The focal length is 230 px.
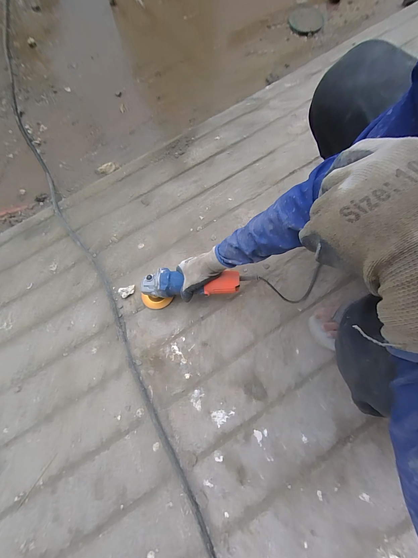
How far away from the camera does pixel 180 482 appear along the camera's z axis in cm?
46.3

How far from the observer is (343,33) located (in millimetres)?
1059

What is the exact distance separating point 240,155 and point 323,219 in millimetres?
789

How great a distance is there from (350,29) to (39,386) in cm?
184.9

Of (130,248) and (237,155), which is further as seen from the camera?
(237,155)

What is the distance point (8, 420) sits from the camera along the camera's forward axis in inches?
22.12

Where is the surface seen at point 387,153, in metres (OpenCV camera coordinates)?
(0.117, -0.082, 0.151)

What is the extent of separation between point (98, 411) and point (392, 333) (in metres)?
0.618

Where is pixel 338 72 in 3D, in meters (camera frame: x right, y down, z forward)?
(0.173, -0.277, 0.308)

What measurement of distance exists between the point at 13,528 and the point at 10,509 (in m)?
0.035

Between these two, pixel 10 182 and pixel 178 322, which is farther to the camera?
pixel 10 182

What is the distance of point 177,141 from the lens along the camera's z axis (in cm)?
92.6

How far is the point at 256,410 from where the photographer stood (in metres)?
0.503

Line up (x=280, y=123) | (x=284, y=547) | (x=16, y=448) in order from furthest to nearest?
1. (x=280, y=123)
2. (x=16, y=448)
3. (x=284, y=547)

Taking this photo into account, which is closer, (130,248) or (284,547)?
(284,547)

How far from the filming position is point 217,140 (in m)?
0.891

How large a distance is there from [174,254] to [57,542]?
67.0 cm

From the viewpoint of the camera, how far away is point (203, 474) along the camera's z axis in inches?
18.41

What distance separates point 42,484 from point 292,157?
3.684 feet

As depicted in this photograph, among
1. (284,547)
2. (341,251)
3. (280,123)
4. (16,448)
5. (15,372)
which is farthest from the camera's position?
(280,123)

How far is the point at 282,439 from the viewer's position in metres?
0.477

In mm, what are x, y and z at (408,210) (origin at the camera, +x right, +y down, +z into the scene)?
(112, -38, 129)

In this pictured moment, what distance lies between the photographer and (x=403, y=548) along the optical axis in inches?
15.17
